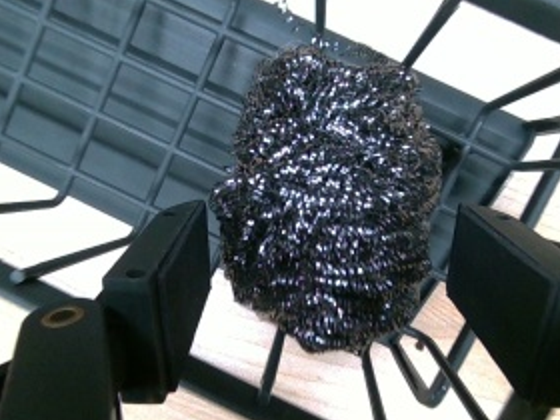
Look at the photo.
> Estimate depth: point (x=123, y=149). Report lengths in cm.
16.1 centimeters
> how far is the dark glinting scouring ball @ (x=327, y=191) from point (x=219, y=305) in real life
Report lengths in cm.
11.3 centimeters
> Say the depth of the dark glinting scouring ball @ (x=327, y=191). Report lengths in cm.
8.7 centimeters
> Depth to point (x=219, y=305), please. Report lengths in cm.
18.5 centimeters
> Is point (x=33, y=1) more distant from the camera than 7 centimeters? Return a boolean.
true
> Depth estimate for point (x=455, y=109), please. Report lengths in cm.
15.7 centimeters
